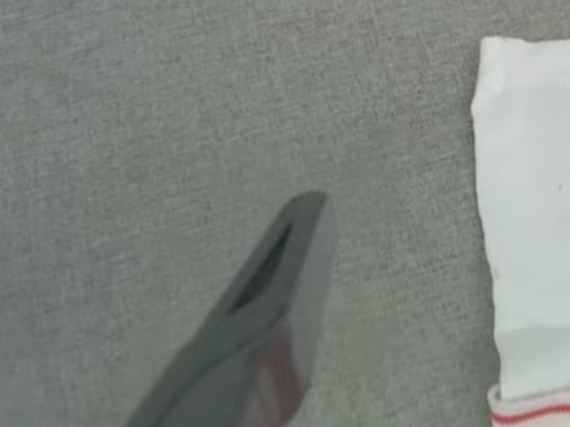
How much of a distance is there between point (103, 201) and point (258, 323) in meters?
0.170

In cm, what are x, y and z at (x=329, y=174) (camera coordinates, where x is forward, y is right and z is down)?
(22.9, 1.4, -1.2)

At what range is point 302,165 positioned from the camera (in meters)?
0.232

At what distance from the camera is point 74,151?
0.253 m

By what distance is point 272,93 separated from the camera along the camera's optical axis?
0.241 m

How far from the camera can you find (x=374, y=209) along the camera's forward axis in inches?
8.81

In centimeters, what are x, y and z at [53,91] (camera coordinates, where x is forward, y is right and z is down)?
(26.0, -7.6, -4.2)

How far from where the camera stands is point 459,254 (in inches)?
8.44

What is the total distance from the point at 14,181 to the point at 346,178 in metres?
0.107

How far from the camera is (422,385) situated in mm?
211

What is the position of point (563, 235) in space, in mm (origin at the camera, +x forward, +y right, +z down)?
(205, 82, 8)

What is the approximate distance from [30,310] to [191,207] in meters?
0.055

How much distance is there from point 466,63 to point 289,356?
0.163 meters

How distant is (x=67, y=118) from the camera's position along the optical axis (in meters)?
0.256

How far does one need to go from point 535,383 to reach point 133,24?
17.9 centimetres

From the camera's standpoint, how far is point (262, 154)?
23.6 centimetres

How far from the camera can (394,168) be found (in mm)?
225

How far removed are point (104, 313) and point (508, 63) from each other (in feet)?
0.479
